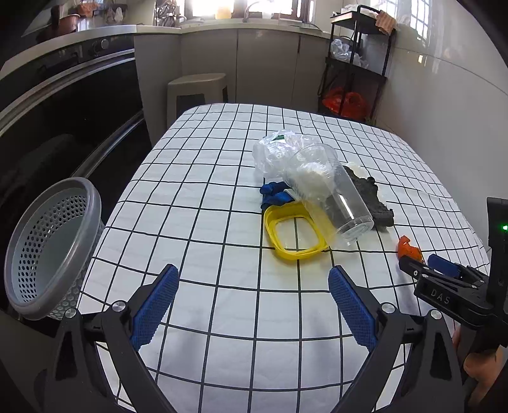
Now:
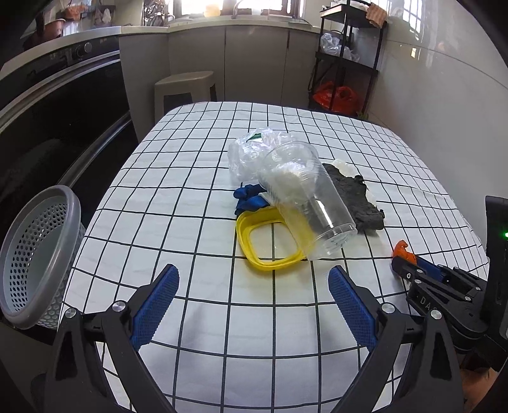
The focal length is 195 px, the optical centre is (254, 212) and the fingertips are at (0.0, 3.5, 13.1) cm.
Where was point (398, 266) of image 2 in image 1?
[405, 264]
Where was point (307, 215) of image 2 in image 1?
[327, 211]
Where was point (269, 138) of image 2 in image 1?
[291, 139]
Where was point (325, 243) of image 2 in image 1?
[344, 234]
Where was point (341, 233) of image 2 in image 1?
[361, 224]
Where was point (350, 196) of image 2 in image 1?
[364, 196]
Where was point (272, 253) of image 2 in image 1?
[296, 244]
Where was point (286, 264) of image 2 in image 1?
[309, 254]
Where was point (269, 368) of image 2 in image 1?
[296, 350]
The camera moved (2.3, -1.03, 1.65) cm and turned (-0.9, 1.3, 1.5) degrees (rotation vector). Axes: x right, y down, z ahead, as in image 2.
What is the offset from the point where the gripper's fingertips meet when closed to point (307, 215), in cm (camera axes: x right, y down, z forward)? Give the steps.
In image 1: (327, 211)
Lens distortion: too large to triangulate
Depth ~ 15.6 cm
Right of the camera ~ 4.4 cm
Down from the camera ~ 0.2 cm
Offset = (right, down, depth) - fingertips = (4.4, 0.2, 15.6) - (0.0, 3.5, 13.1) = (4.4, -3.3, 2.5) cm
Would closing now pinch that exact spot? no
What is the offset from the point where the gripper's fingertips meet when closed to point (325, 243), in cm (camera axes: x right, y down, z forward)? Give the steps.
In image 1: (344, 234)
Lens distortion: too large to triangulate
Depth ~ 14.3 cm
Right of the camera ~ 5.5 cm
Down from the camera ~ 2.4 cm
Offset = (right, down, depth) - fingertips = (5.5, 2.4, 14.3) - (0.0, 3.5, 13.1) = (5.5, -1.1, 1.2) cm
Would closing now pinch that exact spot? no
